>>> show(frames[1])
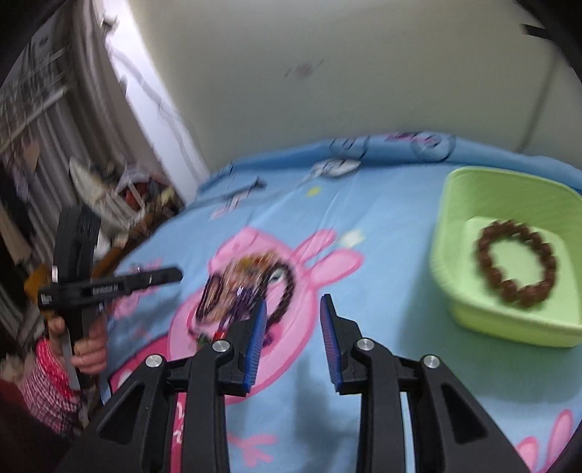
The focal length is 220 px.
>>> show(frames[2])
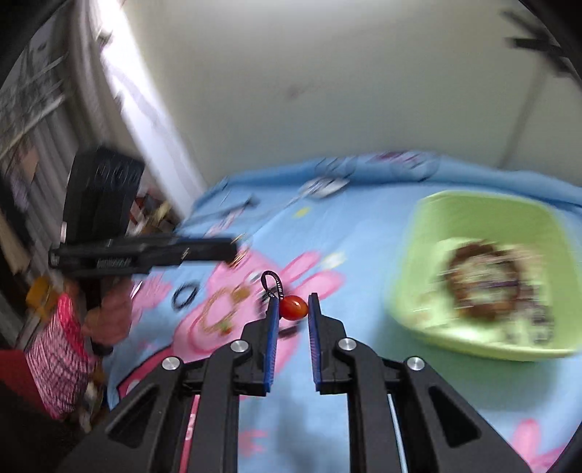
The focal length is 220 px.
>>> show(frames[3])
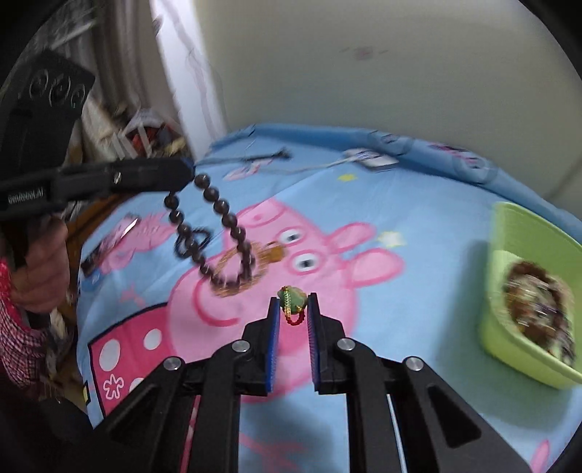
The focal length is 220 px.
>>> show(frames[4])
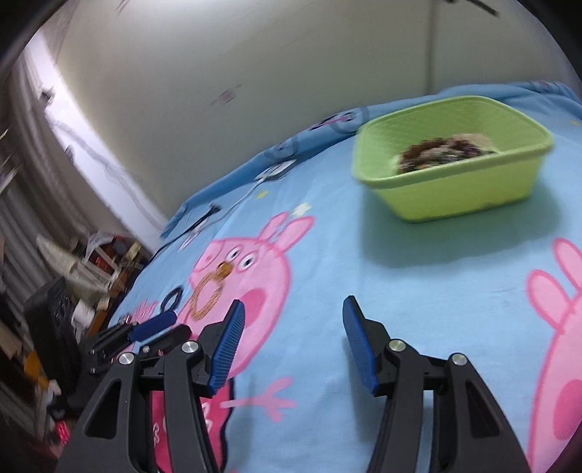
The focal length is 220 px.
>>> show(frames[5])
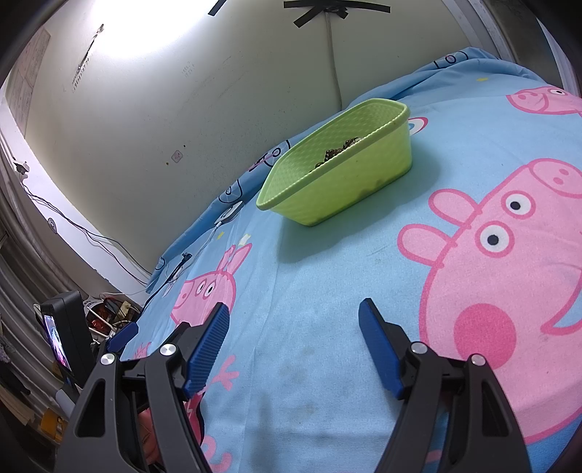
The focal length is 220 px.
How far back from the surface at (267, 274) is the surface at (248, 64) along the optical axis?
The gap is 10.4 cm.
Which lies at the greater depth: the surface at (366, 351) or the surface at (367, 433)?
The surface at (366, 351), it's more distant.
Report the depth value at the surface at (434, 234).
It's roughly 12.0 cm from the lens.
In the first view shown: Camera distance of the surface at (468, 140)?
Close to 22.6 cm.
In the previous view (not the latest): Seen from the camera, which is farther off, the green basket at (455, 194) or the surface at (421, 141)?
The surface at (421, 141) is more distant.
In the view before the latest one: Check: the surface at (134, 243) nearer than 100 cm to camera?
Yes
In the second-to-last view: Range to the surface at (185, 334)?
The camera is 18.2 cm from the surface at (185, 334).
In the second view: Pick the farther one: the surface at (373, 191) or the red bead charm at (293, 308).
Probably the surface at (373, 191).
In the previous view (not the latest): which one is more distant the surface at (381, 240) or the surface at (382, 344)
The surface at (381, 240) is the more distant one.
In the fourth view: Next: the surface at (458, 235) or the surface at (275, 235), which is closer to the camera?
The surface at (458, 235), by the look of it.
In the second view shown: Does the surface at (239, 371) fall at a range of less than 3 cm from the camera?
No
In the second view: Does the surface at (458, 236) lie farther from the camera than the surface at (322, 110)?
No
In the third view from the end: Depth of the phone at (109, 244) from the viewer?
Approximately 32.8 cm.
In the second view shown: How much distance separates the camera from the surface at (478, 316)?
Roughly 12.8 cm.
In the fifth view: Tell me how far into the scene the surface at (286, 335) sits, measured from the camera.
Somewhere near 15.4 cm.
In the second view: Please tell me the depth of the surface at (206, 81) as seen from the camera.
The depth is 44.8 cm.
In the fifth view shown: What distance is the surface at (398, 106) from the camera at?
15.7 cm or so.
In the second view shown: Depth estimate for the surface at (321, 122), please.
38.7 cm or so.
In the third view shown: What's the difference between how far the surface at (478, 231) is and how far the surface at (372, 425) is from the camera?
Around 15.6 cm, I think.
